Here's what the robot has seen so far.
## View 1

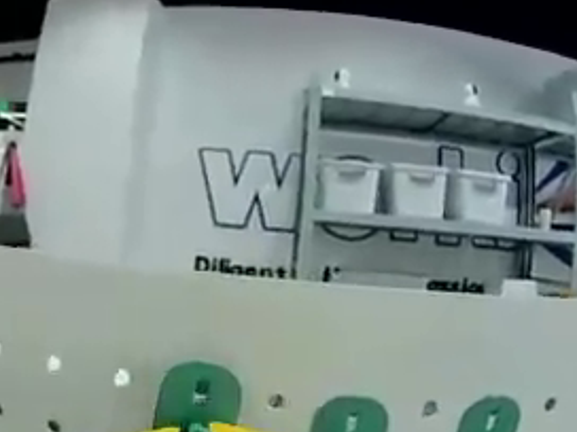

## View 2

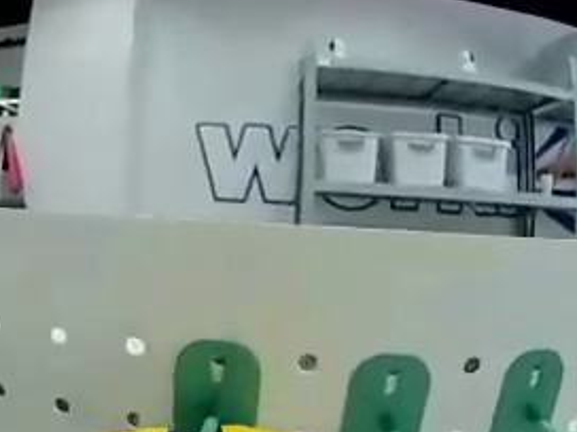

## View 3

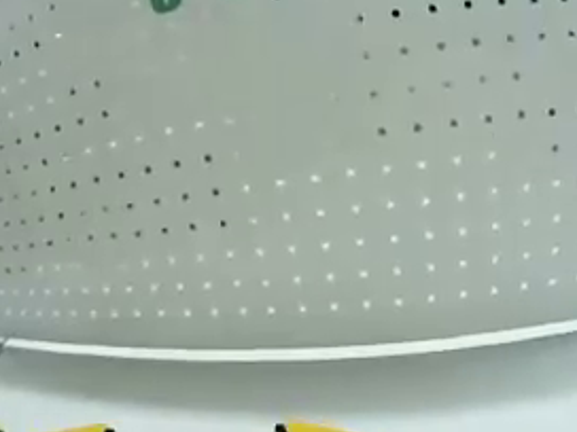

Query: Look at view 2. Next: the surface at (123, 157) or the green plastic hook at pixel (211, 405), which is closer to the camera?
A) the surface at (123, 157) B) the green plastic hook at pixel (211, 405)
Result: B)
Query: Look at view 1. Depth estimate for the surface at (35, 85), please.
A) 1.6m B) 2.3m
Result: B)
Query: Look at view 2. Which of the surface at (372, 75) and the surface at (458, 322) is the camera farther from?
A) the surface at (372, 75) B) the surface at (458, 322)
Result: A)
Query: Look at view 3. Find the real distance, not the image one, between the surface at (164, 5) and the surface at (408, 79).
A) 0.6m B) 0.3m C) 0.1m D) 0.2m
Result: D)
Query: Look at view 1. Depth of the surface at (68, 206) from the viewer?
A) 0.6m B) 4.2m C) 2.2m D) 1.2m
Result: C)
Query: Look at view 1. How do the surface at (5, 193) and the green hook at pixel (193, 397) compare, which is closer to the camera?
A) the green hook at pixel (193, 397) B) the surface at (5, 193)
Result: A)
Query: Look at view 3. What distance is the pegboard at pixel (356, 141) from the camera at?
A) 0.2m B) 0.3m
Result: B)
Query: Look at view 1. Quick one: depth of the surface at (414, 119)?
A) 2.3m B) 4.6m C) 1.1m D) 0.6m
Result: A)
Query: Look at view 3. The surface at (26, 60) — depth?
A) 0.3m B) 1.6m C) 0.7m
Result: A)
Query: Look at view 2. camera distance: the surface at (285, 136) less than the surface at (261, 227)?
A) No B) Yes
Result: A)
